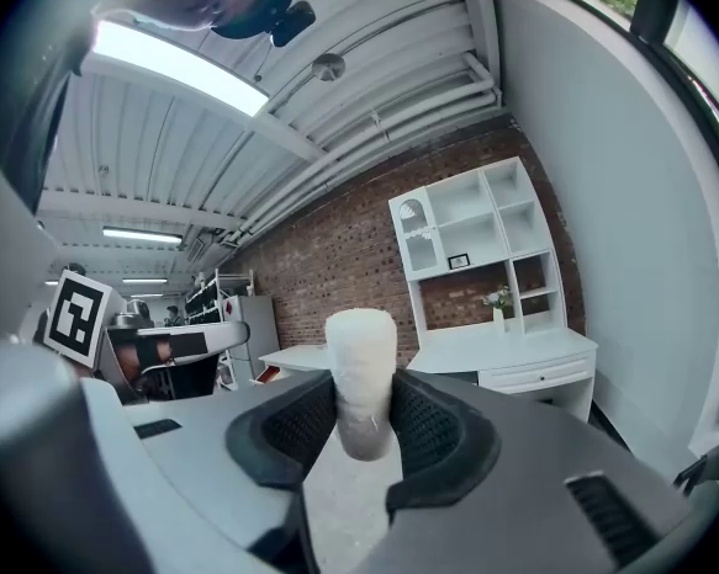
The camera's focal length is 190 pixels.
Prompt: Please report the distance between the lens and the cylinder at 360,363. In m, please.
Response: 0.09

Prompt: Please report the distance between the lens and the point at 359,185. In m, please.
Response: 1.83

Prompt: Please report the distance between the lens and the bench at 508,340. In m, please.
Response: 0.93

Prompt: Please report the distance between the lens and the point at 333,218. In m, please.
Response: 2.02

Prompt: Please report the distance between the lens and the point at 416,227. In m, please.
Response: 1.23

Prompt: Please report the distance between the lens and the point at 451,143. In m, please.
Response: 1.31

Prompt: Distance from the cylinder at 360,363 to the bench at 508,340? In m, please.
Response: 1.26

Prompt: Length of the straight line joining the point at 327,281 and the point at 416,227? In m, please.
Response: 1.19

